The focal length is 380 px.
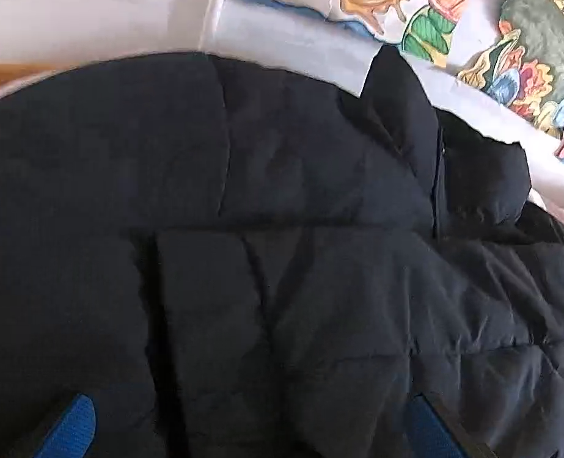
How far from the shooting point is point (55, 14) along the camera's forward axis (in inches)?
12.47

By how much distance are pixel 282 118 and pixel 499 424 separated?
22.1 cm

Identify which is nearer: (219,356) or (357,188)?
(219,356)

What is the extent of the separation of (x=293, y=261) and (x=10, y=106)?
159mm

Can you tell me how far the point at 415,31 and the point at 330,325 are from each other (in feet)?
1.220

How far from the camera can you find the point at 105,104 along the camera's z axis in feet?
0.539

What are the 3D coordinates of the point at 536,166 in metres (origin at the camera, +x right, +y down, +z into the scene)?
(0.415, -0.118, 0.503)

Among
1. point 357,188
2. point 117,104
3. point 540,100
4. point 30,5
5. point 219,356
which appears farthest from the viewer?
point 540,100

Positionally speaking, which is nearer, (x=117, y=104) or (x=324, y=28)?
(x=117, y=104)

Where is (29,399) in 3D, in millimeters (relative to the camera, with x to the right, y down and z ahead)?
(-78, 50, 87)

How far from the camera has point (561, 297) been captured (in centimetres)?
26.3

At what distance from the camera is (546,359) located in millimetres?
209

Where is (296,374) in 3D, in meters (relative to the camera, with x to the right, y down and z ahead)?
(0.006, 0.057, 0.140)

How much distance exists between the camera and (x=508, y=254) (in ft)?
0.866

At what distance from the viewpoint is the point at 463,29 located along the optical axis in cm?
36.7

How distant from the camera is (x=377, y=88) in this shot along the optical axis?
298 millimetres

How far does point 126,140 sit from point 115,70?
0.066m

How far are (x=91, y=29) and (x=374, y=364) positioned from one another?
0.426m

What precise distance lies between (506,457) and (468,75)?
1.406 ft

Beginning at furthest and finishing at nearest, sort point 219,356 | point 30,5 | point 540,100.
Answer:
point 540,100 > point 30,5 > point 219,356

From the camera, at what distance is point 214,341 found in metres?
0.135

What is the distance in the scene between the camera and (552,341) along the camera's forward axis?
0.227 metres

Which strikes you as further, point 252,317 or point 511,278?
point 511,278
